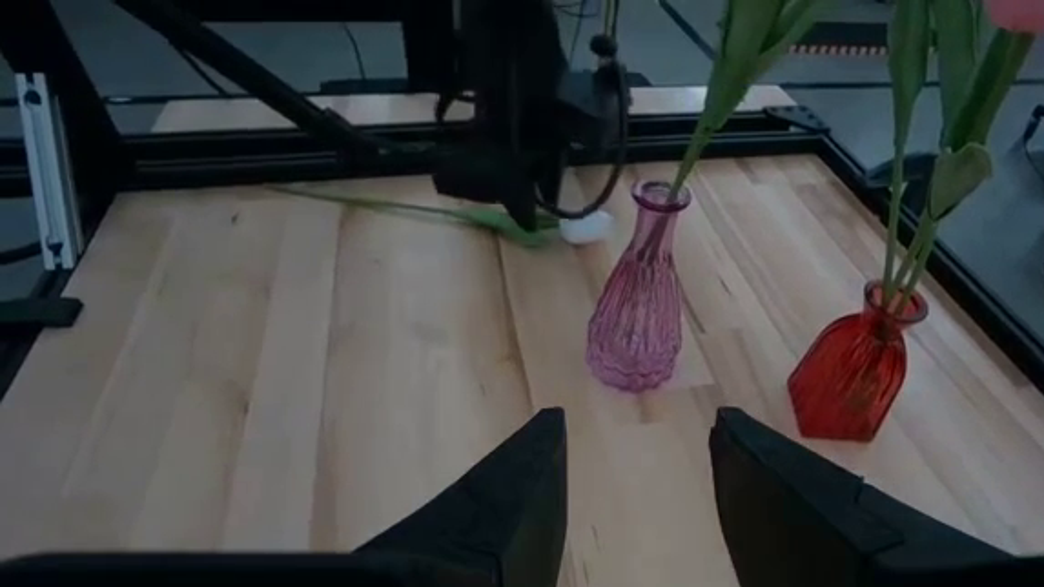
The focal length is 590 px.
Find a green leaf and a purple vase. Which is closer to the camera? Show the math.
Green leaf: pixel (961, 172), depth: about 22.2 cm
Purple vase: pixel (633, 329), depth: about 38.7 cm
Comparison: 22.2 < 38.7
Closer to the camera: green leaf
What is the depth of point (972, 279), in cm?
51.7
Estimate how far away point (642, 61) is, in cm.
294.8
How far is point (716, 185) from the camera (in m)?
0.617
